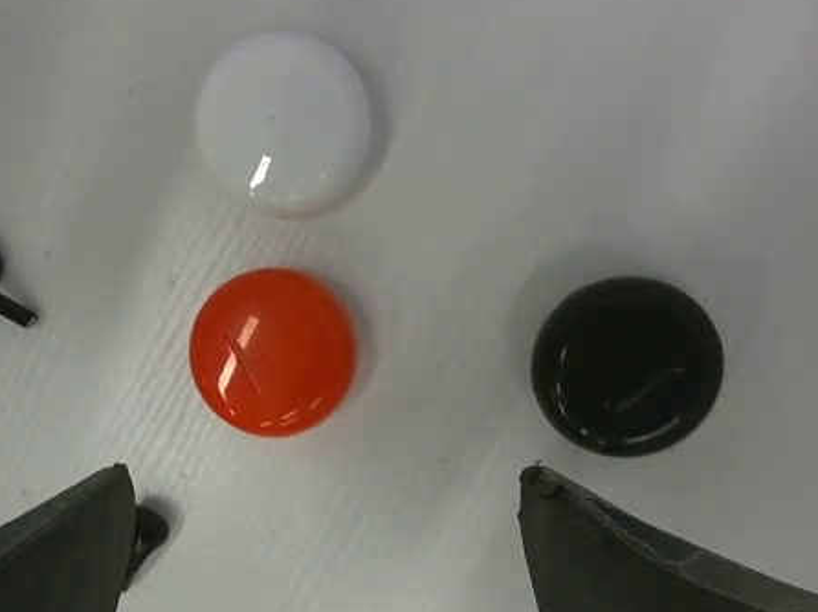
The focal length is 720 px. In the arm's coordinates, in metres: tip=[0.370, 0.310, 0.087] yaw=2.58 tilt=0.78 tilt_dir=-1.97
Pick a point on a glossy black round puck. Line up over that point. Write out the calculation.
Glossy black round puck: pixel (630, 361)
Where the gripper would land: (363, 426)
Gap right in the image ≈ 0.072 m
Gap up in the image ≈ 0.022 m
Image right, in the arm's axes = (cos(yaw), sin(yaw)) = (cos(2.58), sin(2.58)) = (-0.846, 0.533)
Image up, in the arm's axes = (-sin(yaw), cos(yaw)) = (-0.533, -0.846)
Move = gap right · image right + gap up · image up = 0.072 · (-0.846, 0.533) + 0.022 · (-0.533, -0.846) = (-0.073, 0.020) m
Target = tip + move = (0.370, 0.310) + (-0.073, 0.020) = (0.297, 0.330) m
Distance to move = √((-0.073)² + 0.020²) = 0.076 m
Lined up before the move (within 0.02 m)? 0.076 ≥ 0.02, so no
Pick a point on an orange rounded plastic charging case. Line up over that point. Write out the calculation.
Orange rounded plastic charging case: pixel (274, 347)
Where the gripper would land: (363, 426)
Gap right in the image ≈ -0.023 m
Gap up in the image ≈ 0.025 m
Image right, in the arm's axes = (cos(yaw), sin(yaw)) = (cos(2.58), sin(2.58)) = (-0.846, 0.533)
Image up, in the arm's axes = (-sin(yaw), cos(yaw)) = (-0.533, -0.846)
Move = gap right · image right + gap up · image up = -0.023 · (-0.846, 0.533) + 0.025 · (-0.533, -0.846) = (0.006, -0.033) m
Target = tip + move = (0.370, 0.310) + (0.006, -0.033) = (0.376, 0.277) m
Distance to move = √(0.006² + (-0.033)²) = 0.034 m
Lined up before the move (within 0.02 m)? 0.034 ≥ 0.02, so no
